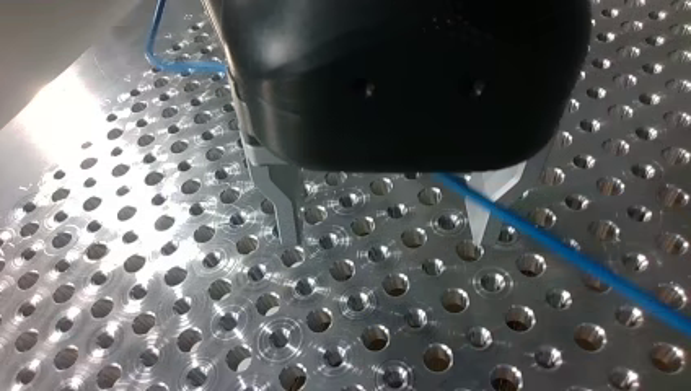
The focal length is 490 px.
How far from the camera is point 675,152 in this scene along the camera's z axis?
0.183 metres

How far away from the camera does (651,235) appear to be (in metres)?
0.165

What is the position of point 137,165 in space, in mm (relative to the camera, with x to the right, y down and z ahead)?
(-99, -21, 230)

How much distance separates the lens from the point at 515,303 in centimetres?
15.8

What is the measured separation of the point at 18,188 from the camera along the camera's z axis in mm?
234

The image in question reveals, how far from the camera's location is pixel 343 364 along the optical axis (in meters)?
0.156

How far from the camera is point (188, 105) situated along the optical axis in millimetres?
251

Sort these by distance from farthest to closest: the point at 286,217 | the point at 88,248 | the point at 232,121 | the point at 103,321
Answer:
the point at 232,121
the point at 88,248
the point at 103,321
the point at 286,217

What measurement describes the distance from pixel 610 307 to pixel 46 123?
0.904 ft

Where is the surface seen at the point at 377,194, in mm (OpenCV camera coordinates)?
(10, -6, 195)

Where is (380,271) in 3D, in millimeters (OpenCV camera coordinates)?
(10, 21, 174)

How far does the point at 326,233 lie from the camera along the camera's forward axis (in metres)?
0.187

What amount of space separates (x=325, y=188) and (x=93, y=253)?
0.097 m

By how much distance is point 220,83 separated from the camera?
0.844 ft

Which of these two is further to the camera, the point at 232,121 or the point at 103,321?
the point at 232,121

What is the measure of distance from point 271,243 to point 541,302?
98 mm

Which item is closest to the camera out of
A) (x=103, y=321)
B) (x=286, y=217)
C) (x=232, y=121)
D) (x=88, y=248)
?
(x=286, y=217)

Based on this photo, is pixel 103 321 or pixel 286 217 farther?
pixel 103 321

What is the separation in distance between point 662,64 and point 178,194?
0.215m

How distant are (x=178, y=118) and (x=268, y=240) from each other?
97 millimetres

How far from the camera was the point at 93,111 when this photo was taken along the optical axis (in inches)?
10.31

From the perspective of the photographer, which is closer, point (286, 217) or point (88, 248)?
point (286, 217)

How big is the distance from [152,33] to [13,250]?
151 mm
